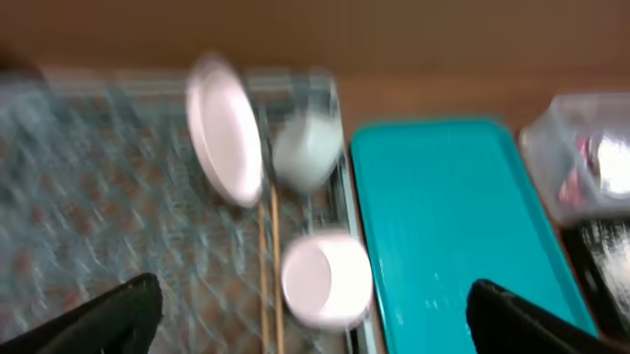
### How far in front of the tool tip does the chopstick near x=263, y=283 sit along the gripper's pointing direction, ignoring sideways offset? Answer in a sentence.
Moving straight along its axis, the tool tip reaches the level of the chopstick near x=263, y=283 after 25.9 cm.

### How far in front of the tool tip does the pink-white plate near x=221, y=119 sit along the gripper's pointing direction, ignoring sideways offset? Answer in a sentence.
Moving straight along its axis, the tool tip reaches the level of the pink-white plate near x=221, y=119 after 37.0 cm.

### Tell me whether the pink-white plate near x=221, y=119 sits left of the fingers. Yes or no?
Yes.

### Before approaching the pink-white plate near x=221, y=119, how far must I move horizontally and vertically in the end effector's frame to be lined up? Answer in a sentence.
In the gripper frame, pointing the fingers straight at the pink-white plate near x=221, y=119 calls for a shift of 13.2 cm left and 5.2 cm down.

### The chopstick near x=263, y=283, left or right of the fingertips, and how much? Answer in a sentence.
The lateral move that lines the hand up with the chopstick near x=263, y=283 is 7.2 cm left.

